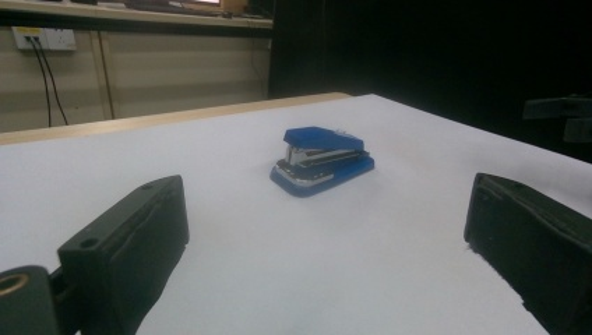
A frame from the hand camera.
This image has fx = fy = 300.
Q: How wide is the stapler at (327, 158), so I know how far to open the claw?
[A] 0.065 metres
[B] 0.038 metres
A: [A] 0.065 metres
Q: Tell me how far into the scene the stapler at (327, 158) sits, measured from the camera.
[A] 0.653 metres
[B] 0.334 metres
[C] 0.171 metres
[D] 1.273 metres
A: [B] 0.334 metres
